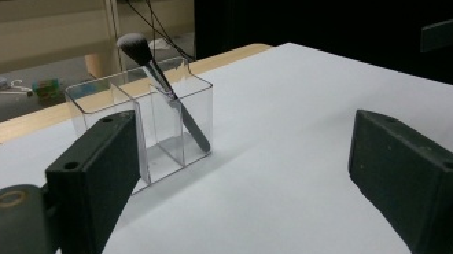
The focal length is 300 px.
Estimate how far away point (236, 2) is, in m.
1.409
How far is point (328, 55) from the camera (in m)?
0.643
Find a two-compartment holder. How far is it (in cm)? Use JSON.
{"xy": [121, 92], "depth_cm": 27.9}
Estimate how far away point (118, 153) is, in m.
0.081
